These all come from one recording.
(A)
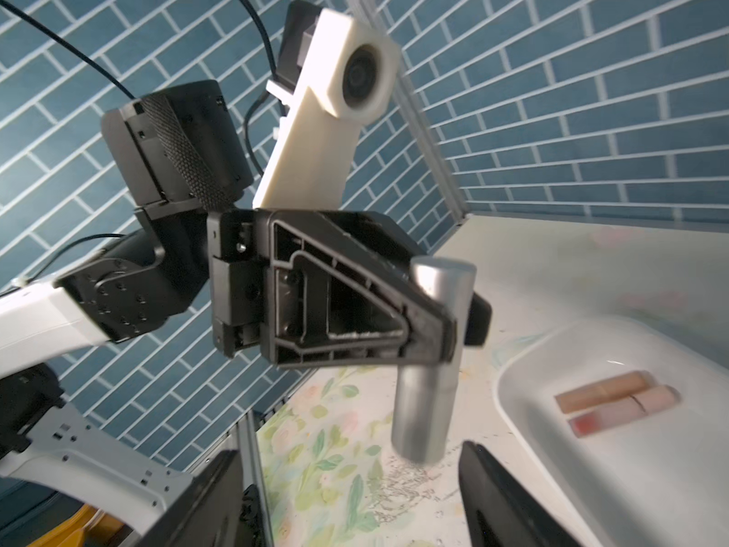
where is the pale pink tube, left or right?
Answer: right
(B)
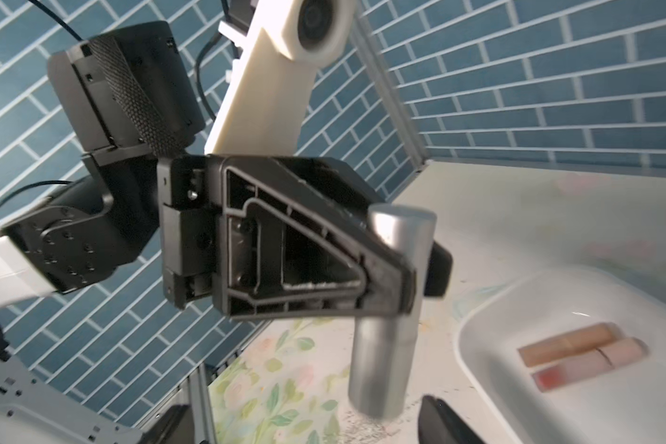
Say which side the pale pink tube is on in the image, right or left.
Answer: right
